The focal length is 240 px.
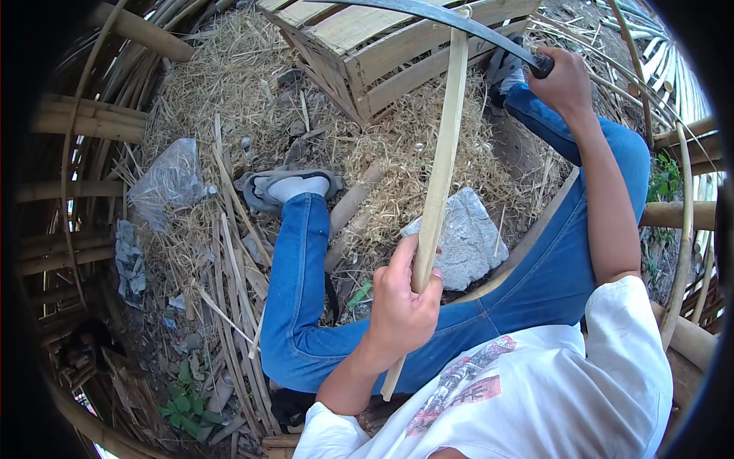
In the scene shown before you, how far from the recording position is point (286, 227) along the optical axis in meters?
0.503

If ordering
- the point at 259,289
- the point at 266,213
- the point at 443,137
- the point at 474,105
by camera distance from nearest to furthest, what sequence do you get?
1. the point at 443,137
2. the point at 474,105
3. the point at 259,289
4. the point at 266,213

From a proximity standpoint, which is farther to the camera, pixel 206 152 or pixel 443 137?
pixel 206 152

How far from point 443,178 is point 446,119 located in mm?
60

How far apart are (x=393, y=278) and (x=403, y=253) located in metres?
0.027

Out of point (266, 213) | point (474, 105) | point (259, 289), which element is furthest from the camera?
point (266, 213)

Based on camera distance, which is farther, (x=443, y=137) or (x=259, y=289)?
(x=259, y=289)

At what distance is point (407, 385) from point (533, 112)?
0.670 meters

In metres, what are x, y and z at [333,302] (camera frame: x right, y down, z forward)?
(-0.111, 0.182, 0.632)

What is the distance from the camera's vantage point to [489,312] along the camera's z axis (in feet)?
1.150

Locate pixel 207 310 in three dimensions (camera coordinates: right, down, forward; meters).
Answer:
(-0.618, 0.275, 0.682)

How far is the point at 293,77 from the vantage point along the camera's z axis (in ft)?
1.985

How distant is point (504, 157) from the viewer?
56.3cm

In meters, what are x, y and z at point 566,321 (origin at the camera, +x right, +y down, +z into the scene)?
(0.329, 0.143, 0.279)

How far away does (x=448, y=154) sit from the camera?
0.661 feet

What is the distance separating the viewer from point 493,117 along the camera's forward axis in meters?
0.564

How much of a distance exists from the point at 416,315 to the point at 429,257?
0.188 feet

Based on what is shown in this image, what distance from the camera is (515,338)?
285 millimetres

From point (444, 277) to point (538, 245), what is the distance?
222 millimetres

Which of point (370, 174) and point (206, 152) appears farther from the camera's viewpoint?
point (206, 152)

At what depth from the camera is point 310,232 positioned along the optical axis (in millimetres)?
508

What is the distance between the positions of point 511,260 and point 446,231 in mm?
230

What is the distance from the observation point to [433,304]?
0.212 m
